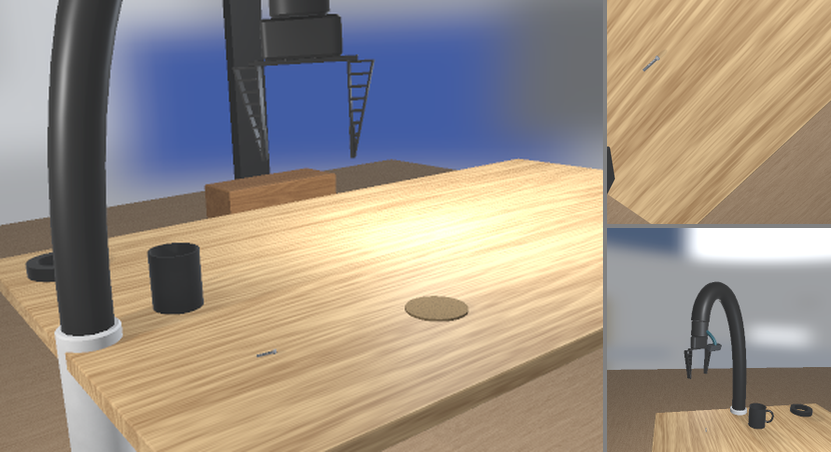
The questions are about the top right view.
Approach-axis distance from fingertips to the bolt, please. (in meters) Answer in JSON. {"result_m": 0.252}
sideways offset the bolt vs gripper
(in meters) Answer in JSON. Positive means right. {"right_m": -0.071}
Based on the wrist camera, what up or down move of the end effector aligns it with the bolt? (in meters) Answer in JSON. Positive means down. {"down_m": -0.002}
